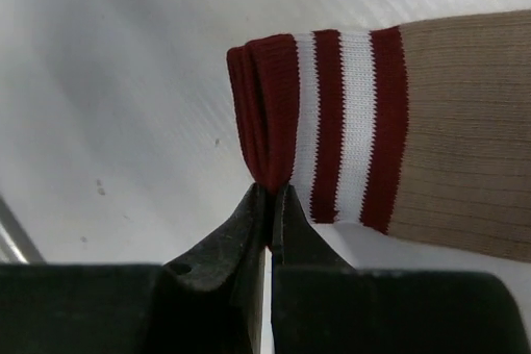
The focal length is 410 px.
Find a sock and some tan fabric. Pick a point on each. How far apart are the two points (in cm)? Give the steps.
Sock: at (459, 133), depth ≈ 13.5 cm
Tan fabric: at (507, 171), depth ≈ 13.3 cm
Offset in the image plane ≈ 1.9 cm
Depth offset = 13.5 - 13.3 = 0.2 cm
Distance = sqrt(offset in the image plane^2 + depth offset^2) = sqrt(1.9^2 + 0.2^2) = 1.9 cm
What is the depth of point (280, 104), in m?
0.135
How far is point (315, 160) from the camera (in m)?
0.146
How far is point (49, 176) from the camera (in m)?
0.232
